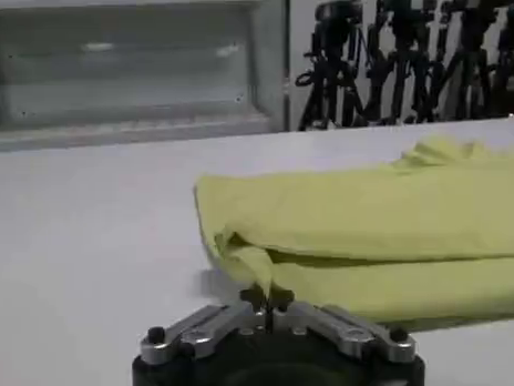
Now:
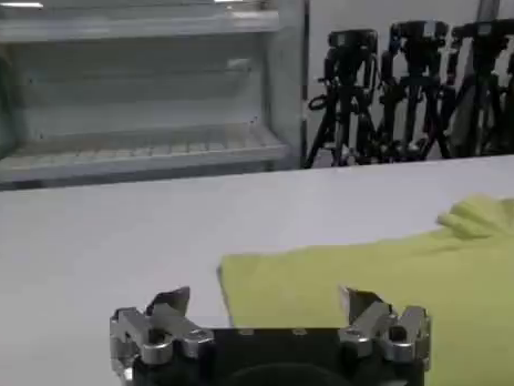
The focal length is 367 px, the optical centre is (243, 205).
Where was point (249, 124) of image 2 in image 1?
[235, 102]
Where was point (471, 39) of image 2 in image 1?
[460, 13]
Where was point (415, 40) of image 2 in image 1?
[403, 13]
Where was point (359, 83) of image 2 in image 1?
[345, 57]
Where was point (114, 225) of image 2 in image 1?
[78, 180]
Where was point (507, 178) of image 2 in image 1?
[486, 137]
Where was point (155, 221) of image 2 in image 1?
[121, 175]
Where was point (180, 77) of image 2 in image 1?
[164, 52]
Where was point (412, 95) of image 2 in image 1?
[400, 71]
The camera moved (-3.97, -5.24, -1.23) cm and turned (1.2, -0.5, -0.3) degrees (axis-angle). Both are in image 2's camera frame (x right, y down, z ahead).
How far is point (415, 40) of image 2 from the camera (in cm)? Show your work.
Same point in image 1: (403, 13)
Lens distortion: small
Without the rotation = (403, 13) rotated by (-1.2, 0.5, 0.3) degrees = (406, 23)
Parallax in y = 23 - 40 = -17 px
Pixels from centre = 23 - 205 = -182 px
Depth = (focal length · move down - pixels from centre · move ahead) / parallax = (367 · (-5.24) - (-182) · (-1.23)) / (-17) = (-1923.08 - 223.86) / (-17) = -2146.94 / (-17) = 126.3 cm
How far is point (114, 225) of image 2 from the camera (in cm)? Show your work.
Same point in image 1: (78, 180)
Lens distortion: small
Without the rotation = (78, 180) rotated by (-1.2, 0.5, 0.3) degrees = (82, 187)
Parallax in y = 187 - 225 = -38 px
Pixels from centre = 187 - 205 = -18 px
Depth = (focal length · move down - pixels from centre · move ahead) / parallax = (367 · (-5.24) - (-18) · (-1.23)) / (-38) = (-1923.08 - 22.14) / (-38) = -1945.22 / (-38) = 51.2 cm
